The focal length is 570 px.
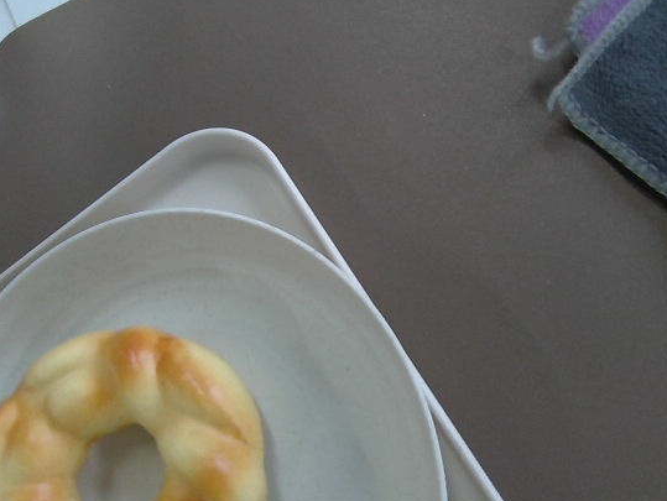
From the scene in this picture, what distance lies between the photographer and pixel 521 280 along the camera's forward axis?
0.659ft

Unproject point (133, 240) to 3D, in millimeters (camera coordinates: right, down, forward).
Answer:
(-80, -4, 233)

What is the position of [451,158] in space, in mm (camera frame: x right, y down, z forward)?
(45, -35, 216)

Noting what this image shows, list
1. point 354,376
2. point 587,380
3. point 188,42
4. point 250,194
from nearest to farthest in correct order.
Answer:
point 587,380 < point 354,376 < point 250,194 < point 188,42

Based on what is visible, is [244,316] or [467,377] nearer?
[467,377]

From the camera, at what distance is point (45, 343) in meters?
0.244

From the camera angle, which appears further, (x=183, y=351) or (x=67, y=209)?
(x=67, y=209)

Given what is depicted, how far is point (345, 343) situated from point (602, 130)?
11.9 centimetres

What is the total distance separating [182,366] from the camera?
19.7cm

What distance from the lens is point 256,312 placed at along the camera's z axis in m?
0.227

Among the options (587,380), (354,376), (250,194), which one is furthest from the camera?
(250,194)

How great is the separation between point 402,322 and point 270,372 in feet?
0.180

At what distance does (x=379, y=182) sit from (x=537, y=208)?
0.197 feet

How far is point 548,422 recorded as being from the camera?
19.0 cm

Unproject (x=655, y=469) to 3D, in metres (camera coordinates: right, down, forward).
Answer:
(0.103, 0.070, 0.179)

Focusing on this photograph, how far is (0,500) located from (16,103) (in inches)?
7.33

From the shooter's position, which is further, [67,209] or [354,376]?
[67,209]

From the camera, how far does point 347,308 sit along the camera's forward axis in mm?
215

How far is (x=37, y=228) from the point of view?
0.875 feet

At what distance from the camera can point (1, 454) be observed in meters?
0.192

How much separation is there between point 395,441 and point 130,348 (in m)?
0.098

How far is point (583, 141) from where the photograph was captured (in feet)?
0.666

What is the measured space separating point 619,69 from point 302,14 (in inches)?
5.10
